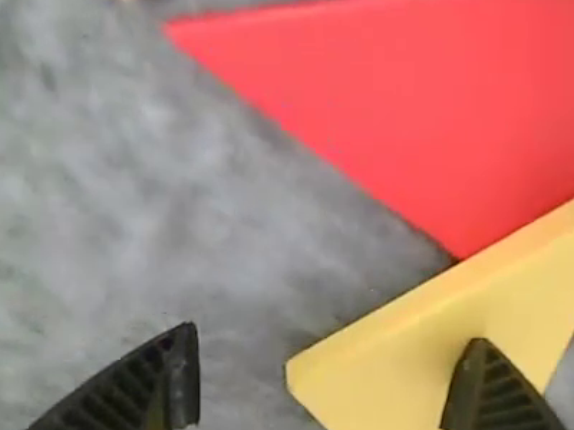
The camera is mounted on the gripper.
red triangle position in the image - (436,102)
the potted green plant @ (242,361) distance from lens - potted green plant not found
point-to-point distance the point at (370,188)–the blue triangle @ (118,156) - not in view
